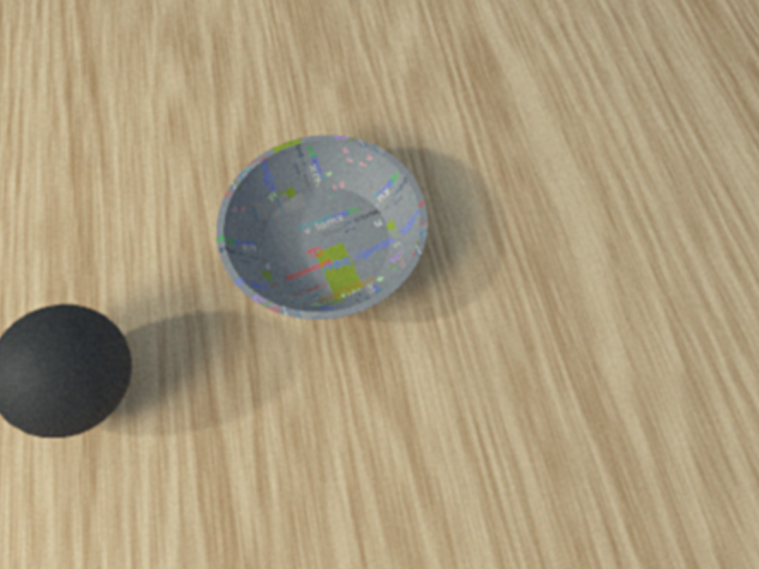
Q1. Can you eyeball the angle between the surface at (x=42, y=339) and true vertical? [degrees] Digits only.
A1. 81

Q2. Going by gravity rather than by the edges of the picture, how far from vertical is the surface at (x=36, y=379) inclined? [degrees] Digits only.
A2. 65

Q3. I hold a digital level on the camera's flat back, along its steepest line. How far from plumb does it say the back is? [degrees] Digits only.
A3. 66

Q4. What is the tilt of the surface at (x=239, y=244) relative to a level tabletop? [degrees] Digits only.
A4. 55

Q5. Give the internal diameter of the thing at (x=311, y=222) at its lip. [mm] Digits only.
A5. 95

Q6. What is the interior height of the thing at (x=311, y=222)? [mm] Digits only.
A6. 21

